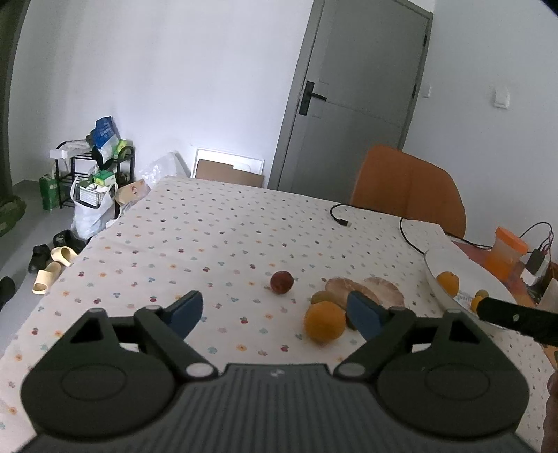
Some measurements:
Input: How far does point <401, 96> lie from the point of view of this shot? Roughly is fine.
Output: 1.5 m.
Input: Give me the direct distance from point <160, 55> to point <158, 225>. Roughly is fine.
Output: 1.6 m.
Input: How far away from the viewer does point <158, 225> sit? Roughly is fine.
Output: 0.3 m.
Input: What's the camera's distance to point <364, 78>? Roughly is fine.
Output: 1.4 m.
